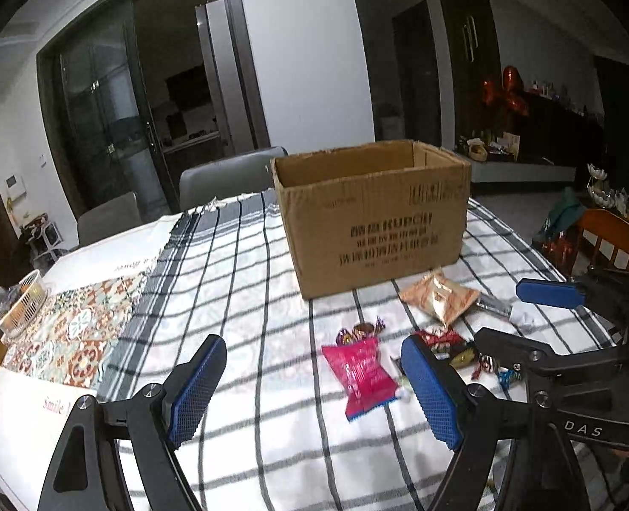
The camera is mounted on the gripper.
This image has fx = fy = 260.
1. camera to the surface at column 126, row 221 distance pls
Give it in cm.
Maybe 72 centimeters.
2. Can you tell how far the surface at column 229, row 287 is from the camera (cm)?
38 centimeters from the camera.
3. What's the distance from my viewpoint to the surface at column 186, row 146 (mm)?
Somewhere near 2865 millimeters.
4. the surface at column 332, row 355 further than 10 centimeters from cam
yep
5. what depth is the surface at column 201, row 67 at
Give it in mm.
I'd say 2525 millimeters.
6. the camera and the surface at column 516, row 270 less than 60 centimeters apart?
yep
